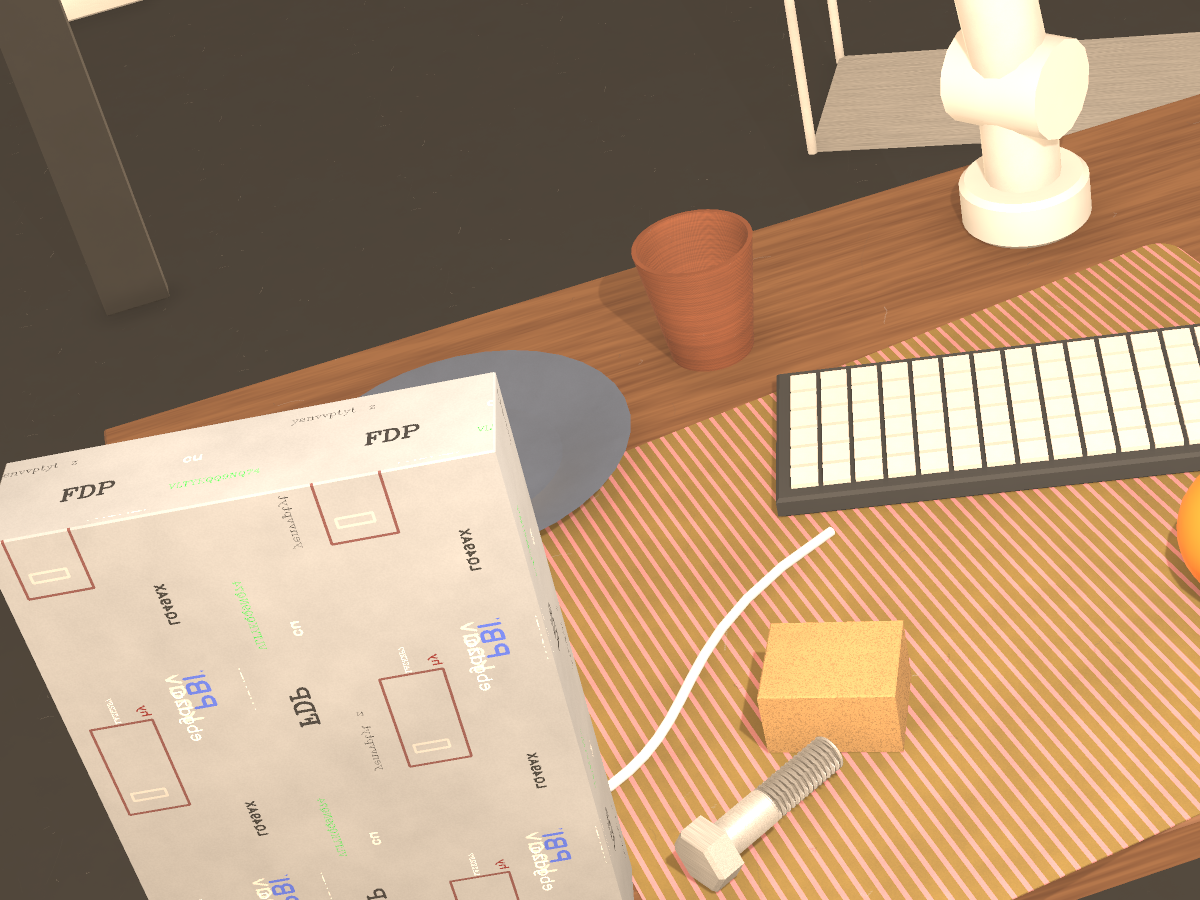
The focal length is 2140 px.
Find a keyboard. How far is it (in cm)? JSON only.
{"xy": [989, 421], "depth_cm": 126.4}
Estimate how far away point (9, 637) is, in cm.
236.2
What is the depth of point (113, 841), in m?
2.07
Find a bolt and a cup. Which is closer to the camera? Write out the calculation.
Bolt: pixel (753, 815), depth: about 104.1 cm
Cup: pixel (702, 299), depth: about 135.1 cm
Depths: 104.1 < 135.1
Closer: bolt
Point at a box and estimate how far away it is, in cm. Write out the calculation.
Pixel: (835, 686)
Edge pixels: (759, 687), (909, 686)
Apparent span = sqrt((909 - 759)^2 + (687 - 686)^2) = 150 px
Actual span: about 7.7 cm
Depth = focal length * actual span / apparent span = 2140 * 7.7 / 150 = 109.9 cm
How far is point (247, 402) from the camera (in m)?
1.47
